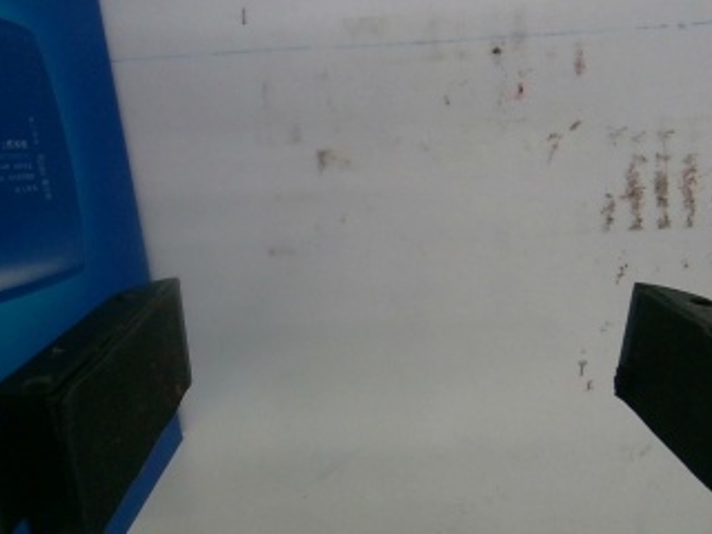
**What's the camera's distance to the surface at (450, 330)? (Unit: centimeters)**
20.8

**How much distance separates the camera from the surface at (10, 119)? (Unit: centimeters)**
11.8

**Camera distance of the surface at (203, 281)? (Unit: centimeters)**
20.0

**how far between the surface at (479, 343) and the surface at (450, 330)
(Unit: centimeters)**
1.4

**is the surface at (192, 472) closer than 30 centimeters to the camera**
yes

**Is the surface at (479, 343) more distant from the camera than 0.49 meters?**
no

